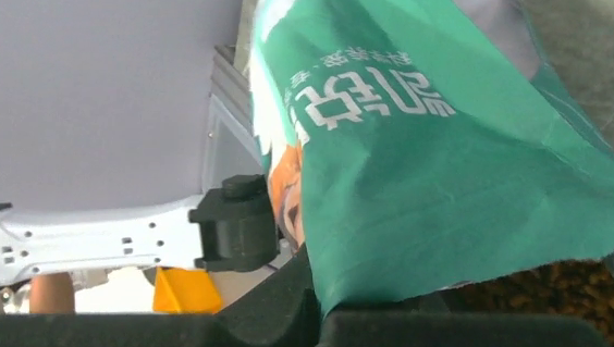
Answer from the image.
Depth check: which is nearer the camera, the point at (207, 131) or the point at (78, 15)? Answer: the point at (78, 15)
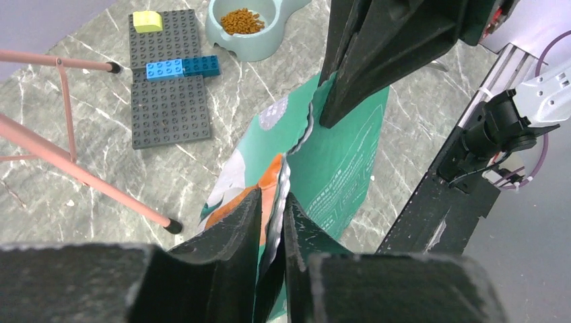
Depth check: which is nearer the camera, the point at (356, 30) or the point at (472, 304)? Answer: the point at (472, 304)
